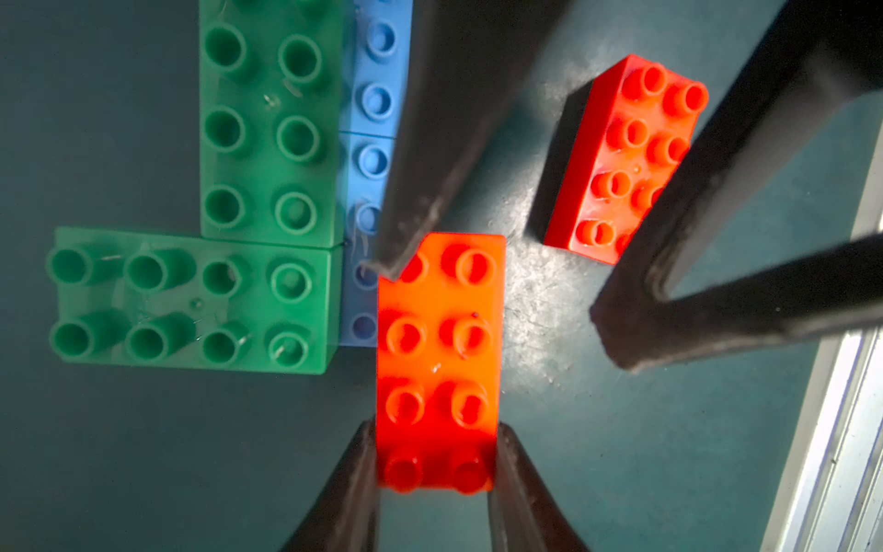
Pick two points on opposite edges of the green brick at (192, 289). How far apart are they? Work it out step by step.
Actual size ≈ 3.0 cm
Opposite edges: (188, 367), (195, 238)
Apparent size = sqrt((195 - 188)^2 + (367 - 238)^2) = 129 px
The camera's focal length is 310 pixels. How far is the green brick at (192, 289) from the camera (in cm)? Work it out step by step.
Distance = focal length * actual size / apparent size = 310 * 3.0 / 129 = 7.2 cm
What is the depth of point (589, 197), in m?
0.109
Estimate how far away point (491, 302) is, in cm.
7.9
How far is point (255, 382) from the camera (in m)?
0.116
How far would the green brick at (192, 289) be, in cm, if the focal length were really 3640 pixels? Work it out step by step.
Distance = focal length * actual size / apparent size = 3640 * 3.0 / 129 = 84.7 cm
